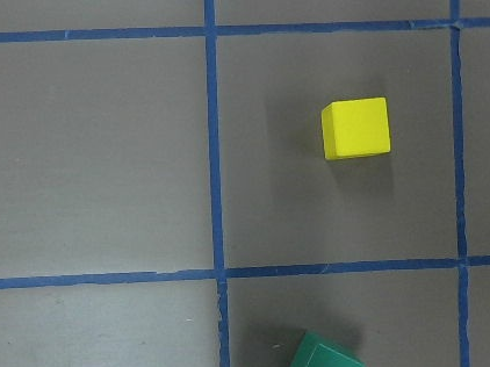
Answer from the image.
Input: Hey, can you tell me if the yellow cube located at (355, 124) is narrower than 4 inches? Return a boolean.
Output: true
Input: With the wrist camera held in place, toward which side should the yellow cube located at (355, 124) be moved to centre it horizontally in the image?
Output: left
